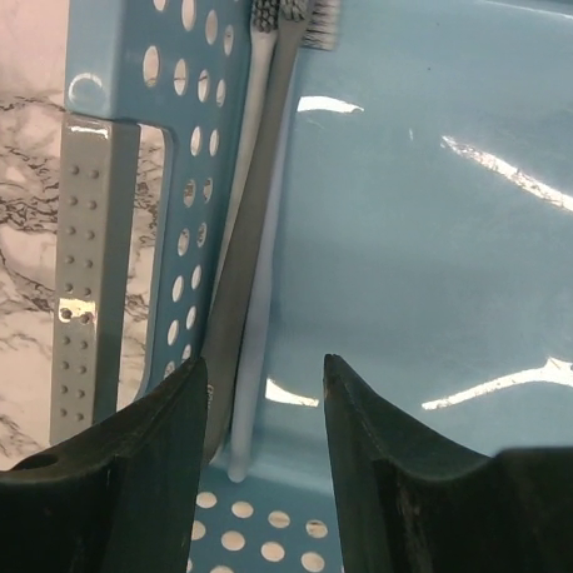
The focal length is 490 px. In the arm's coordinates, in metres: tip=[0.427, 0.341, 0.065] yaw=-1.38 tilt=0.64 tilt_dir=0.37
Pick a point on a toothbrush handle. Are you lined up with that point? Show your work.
Toothbrush handle: pixel (232, 300)
Where the gripper would land if lowered vertically: (283, 329)
Error right in the image ~ -0.017 m
Error up in the image ~ 0.013 m
Image right, in the arm's axes = (cos(yaw), sin(yaw)) = (cos(-1.38), sin(-1.38)) = (0.190, -0.982)
Image up, in the arm's axes = (-sin(yaw), cos(yaw)) = (0.982, 0.190)
Move = error right * image right + error up * image up = -0.017 * (0.190, -0.982) + 0.013 * (0.982, 0.190) = (0.010, 0.019) m
Target = tip + move = (0.427, 0.341) + (0.010, 0.019) = (0.437, 0.360) m
Distance to move = sqrt(0.010**2 + 0.019**2) = 0.021 m
Lined up (within 0.02 m)? 0.021 >= 0.02, so no
